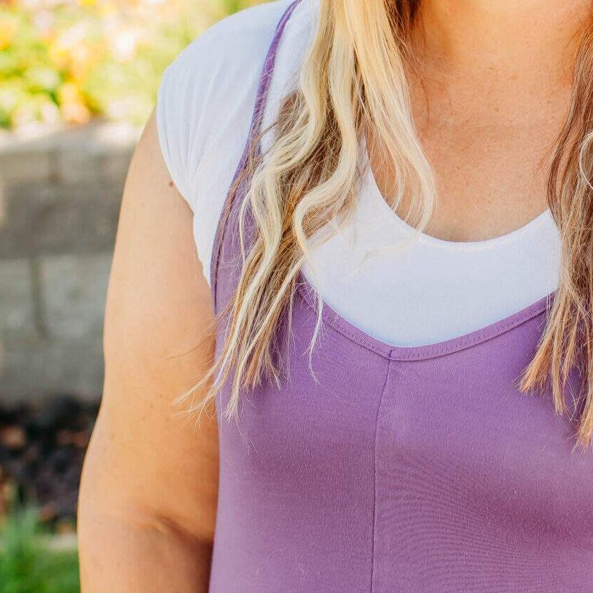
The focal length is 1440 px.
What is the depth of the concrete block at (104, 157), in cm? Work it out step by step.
Edge pixels: (55, 145), (135, 145)
Physical size ~ 20.3 cm
Size in pixels = 135 - 55 = 80 px
Depth = focal length * physical size / size in pixels = 1440 * 20.3 / 80 = 365.4 cm
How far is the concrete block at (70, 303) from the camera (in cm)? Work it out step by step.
Edge pixels: (74, 254), (74, 342)
Physical size ~ 22.8 cm
Size in pixels = 342 - 254 = 88 px
Depth = focal length * physical size / size in pixels = 1440 * 22.8 / 88 = 373.1 cm
